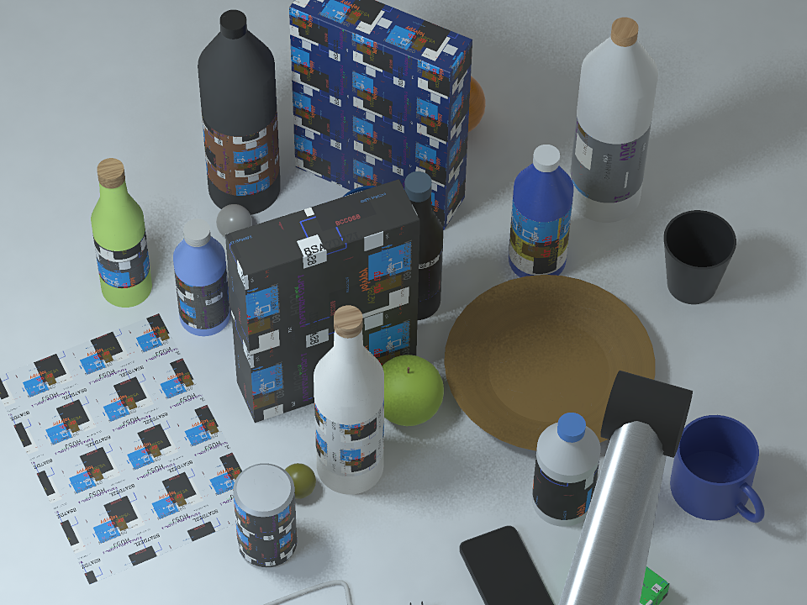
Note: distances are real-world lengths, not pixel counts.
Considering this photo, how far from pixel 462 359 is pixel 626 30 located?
424mm

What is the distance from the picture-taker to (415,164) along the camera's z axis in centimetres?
304.9

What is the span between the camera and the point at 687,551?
2.885m

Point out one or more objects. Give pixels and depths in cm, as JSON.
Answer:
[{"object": "ball", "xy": [233, 218], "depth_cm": 308.4}, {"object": "can", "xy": [265, 515], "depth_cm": 276.9}]

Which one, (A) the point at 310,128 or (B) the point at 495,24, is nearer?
(A) the point at 310,128

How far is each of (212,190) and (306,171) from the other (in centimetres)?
12.3

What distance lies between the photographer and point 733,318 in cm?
306.1

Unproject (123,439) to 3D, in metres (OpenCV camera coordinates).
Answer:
(-0.319, 0.156, 2.958)

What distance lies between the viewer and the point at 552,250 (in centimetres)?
303.7

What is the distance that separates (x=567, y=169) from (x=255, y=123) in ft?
1.369

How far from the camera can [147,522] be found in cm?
289.8

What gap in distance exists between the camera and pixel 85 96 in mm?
3238

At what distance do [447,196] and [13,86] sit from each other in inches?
22.91

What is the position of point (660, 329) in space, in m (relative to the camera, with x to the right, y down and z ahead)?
(0.301, 0.032, 3.050)

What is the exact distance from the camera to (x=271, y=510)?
276.9 cm

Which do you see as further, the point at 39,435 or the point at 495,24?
the point at 495,24

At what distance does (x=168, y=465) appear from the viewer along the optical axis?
115.74 inches

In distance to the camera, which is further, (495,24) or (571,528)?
(495,24)
